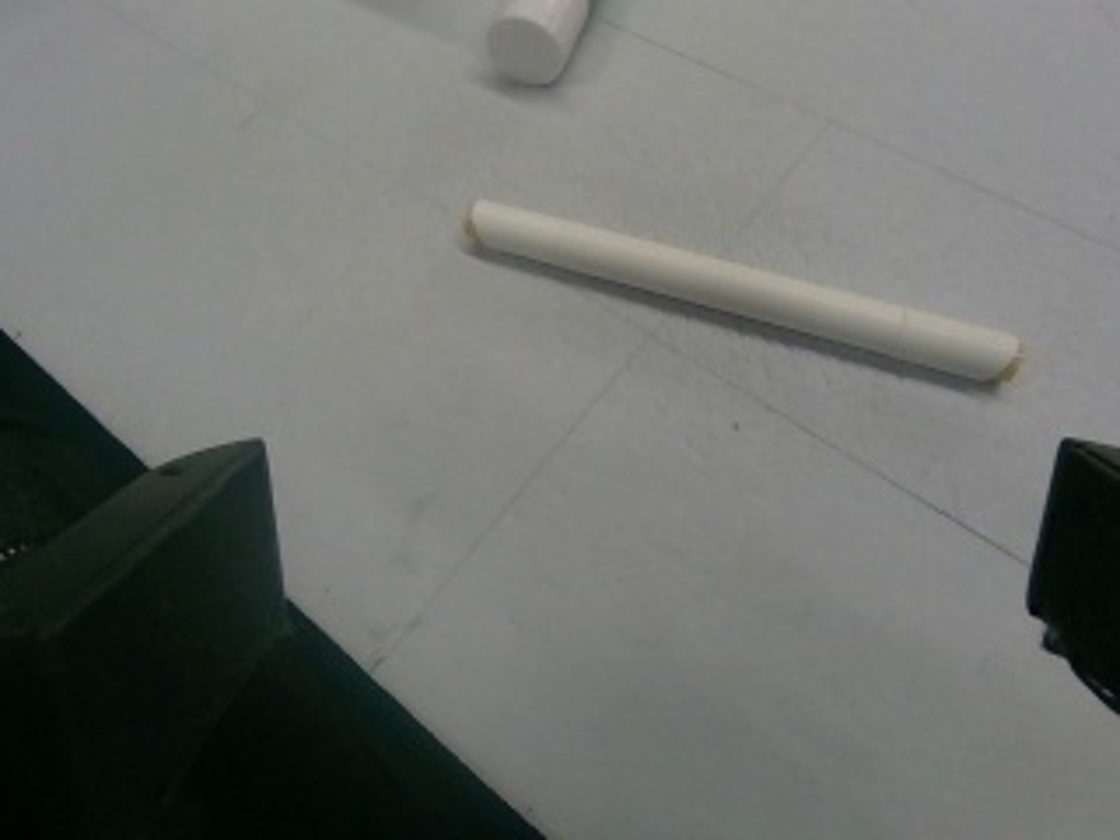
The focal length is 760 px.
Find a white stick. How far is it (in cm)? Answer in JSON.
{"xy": [915, 337], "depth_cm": 18.7}
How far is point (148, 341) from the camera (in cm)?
22.2
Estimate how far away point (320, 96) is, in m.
0.257
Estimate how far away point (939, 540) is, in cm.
17.5
